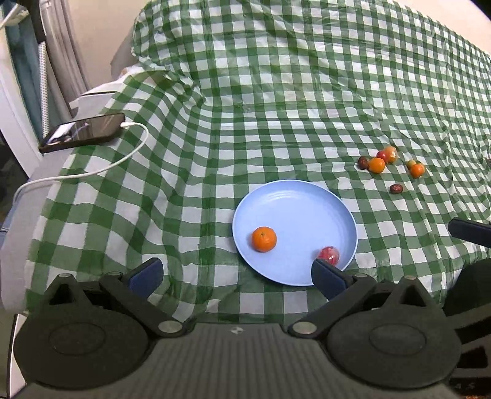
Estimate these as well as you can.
From the image, the width of the orange mandarin at (264, 239) is estimated at 1.5 in.
The straight-line distance between the orange mandarin at (264, 239) and the dark date at (396, 188) is 12.4 in.
In this image, the depth of the black phone at (82, 132) is roughly 11.6 in.
